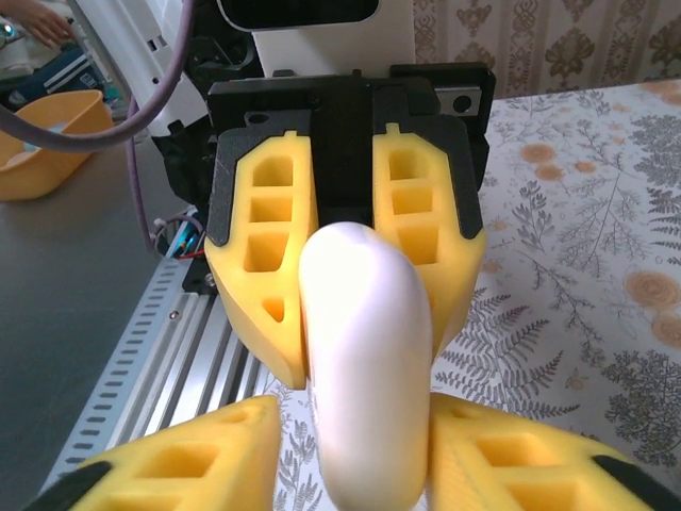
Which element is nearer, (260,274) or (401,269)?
(401,269)

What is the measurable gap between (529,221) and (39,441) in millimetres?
491

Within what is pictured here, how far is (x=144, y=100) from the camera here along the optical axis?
346 millimetres

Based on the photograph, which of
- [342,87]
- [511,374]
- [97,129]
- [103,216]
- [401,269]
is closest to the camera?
[401,269]

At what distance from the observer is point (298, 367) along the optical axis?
0.09 metres

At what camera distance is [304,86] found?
0.422ft

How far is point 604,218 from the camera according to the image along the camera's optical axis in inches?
15.93

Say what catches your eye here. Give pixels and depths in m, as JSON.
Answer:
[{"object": "orange bowl", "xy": [49, 174], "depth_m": 0.628}]

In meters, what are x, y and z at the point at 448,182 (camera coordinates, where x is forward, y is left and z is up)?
(0.106, -0.027, 0.018)

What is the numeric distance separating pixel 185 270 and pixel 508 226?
1.144ft

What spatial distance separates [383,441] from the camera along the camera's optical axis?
0.07 metres

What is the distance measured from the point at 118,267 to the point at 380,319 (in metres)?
0.50

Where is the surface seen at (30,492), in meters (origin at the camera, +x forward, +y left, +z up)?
(0.320, 0.243, -0.184)

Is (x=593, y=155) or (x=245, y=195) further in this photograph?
(x=593, y=155)

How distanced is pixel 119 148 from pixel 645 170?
77.1 cm

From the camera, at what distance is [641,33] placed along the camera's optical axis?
0.59m

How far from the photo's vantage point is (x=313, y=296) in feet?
0.24

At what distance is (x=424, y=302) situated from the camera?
0.07 m
